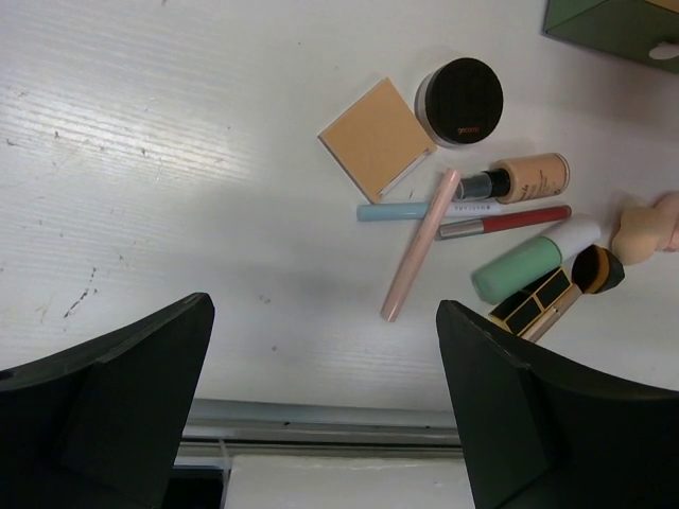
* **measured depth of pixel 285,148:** 30.1 cm.
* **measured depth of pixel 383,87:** 30.6 cm.
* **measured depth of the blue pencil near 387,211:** 32.3 cm.
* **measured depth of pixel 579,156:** 37.3 cm.
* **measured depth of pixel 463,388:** 11.8 cm.
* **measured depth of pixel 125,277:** 28.6 cm.
